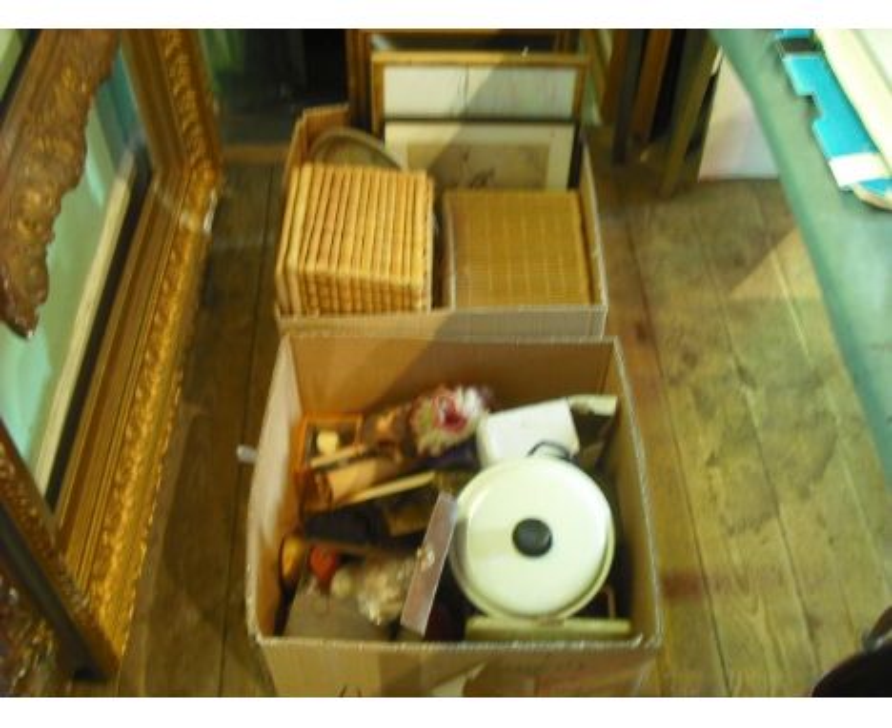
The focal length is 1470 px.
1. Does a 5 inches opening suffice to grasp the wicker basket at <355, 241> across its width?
No
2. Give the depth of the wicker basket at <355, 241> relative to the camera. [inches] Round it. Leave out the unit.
86
